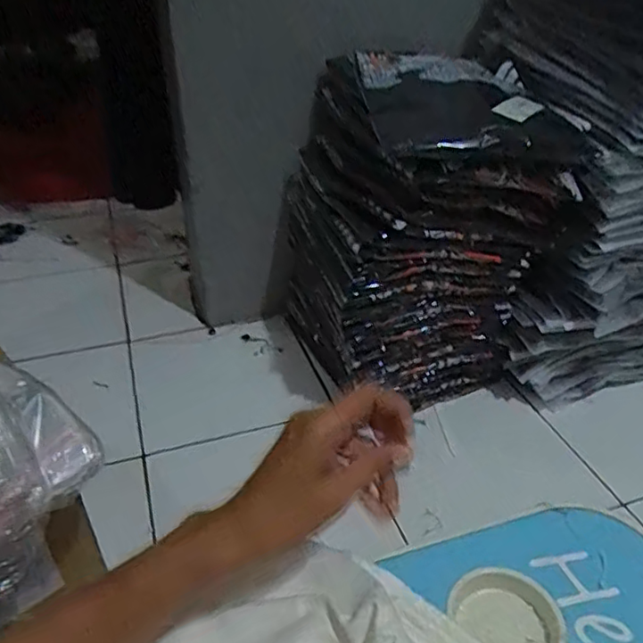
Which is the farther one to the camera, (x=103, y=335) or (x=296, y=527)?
(x=103, y=335)

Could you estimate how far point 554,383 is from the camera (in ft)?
3.155

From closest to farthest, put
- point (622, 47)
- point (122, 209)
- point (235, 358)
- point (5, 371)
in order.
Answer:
point (5, 371)
point (622, 47)
point (235, 358)
point (122, 209)

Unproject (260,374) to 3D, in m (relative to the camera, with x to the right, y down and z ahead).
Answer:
(-0.113, 0.098, 1.132)

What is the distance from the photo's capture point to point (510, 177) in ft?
2.474

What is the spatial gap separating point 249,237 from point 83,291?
1.217 ft

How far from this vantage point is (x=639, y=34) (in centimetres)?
76.9

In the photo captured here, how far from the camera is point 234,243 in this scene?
1.353 metres

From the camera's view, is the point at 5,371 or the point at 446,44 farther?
the point at 446,44

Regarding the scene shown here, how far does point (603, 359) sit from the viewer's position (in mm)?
978

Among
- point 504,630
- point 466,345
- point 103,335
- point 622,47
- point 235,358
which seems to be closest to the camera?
point 504,630

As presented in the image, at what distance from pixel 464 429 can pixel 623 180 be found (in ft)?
1.374

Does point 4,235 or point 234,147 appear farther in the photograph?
point 4,235

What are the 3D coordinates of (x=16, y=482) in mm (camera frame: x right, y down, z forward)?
(-225, 119, 447)

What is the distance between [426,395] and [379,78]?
19.19 inches

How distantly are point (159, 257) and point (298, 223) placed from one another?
0.461 meters

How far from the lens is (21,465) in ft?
1.491

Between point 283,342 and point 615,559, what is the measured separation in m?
0.754

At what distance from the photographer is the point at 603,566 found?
1.471 ft

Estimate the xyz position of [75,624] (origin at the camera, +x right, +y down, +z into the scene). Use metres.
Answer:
(-0.133, 0.164, 0.326)

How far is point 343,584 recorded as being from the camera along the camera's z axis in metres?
0.374

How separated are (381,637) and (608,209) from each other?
0.676 meters

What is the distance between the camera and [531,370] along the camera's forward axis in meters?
0.946
